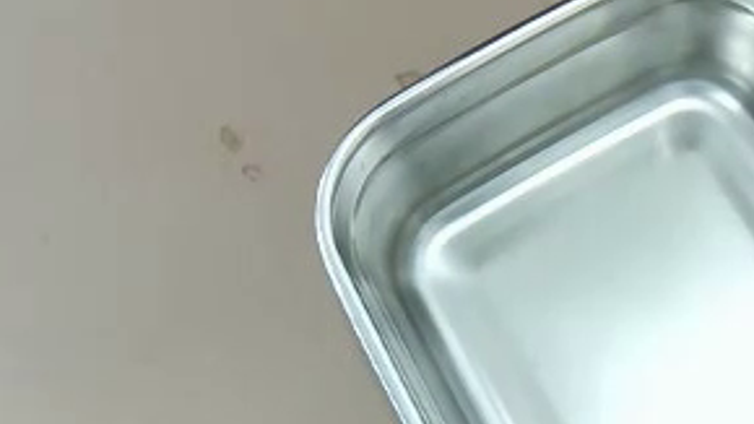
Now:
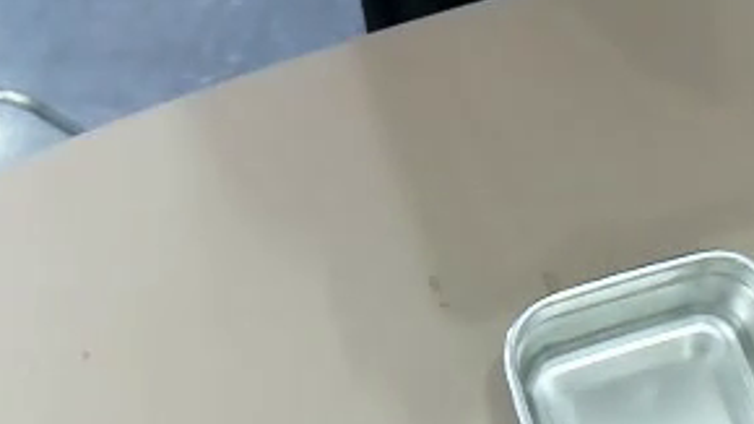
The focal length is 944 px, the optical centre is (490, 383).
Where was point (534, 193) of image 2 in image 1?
out of view
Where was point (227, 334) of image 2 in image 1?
out of view
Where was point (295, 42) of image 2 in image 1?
out of view
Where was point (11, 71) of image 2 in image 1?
out of view
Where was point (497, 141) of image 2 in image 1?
out of view
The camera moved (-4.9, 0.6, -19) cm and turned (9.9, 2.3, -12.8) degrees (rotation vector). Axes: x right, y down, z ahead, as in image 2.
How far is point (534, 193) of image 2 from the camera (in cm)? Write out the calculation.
Match in image 1: out of view, so can't triangulate
Depth ~ 48.2 cm
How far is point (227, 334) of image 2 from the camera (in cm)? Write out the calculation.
Match in image 1: out of view, so can't triangulate
Depth ~ 47.0 cm
